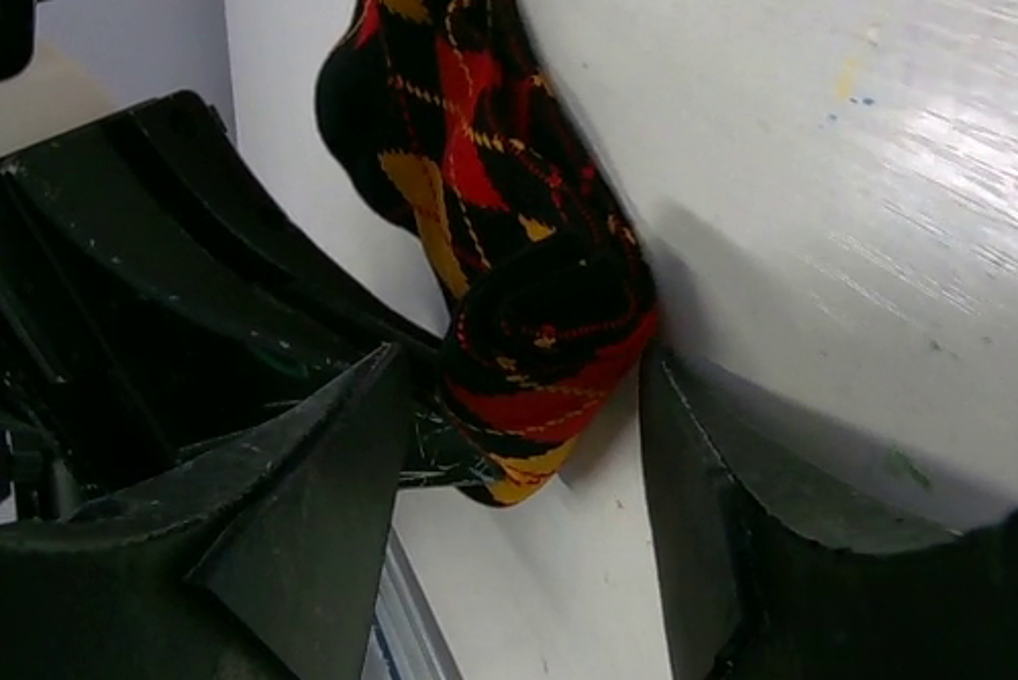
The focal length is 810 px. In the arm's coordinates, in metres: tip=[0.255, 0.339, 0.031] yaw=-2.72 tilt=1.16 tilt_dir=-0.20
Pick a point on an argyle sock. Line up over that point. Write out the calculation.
Argyle sock: pixel (449, 133)
Where the gripper would land: (626, 344)
Gap right in the image ≈ -0.055 m
Gap up in the image ≈ 0.036 m
Image right, in the arm's axes = (cos(yaw), sin(yaw)) = (cos(-2.72), sin(-2.72)) = (-0.912, -0.409)
Image up, in the arm's axes = (-sin(yaw), cos(yaw)) = (0.409, -0.912)
Move = gap right · image right + gap up · image up = -0.055 · (-0.912, -0.409) + 0.036 · (0.409, -0.912) = (0.065, -0.010) m
Goal = tip + move = (0.255, 0.339) + (0.065, -0.010) = (0.320, 0.329) m
Distance to move = √(0.065² + (-0.010)²) = 0.066 m
Lined up to begin with (within 0.02 m)? 0.066 ≥ 0.02, so no
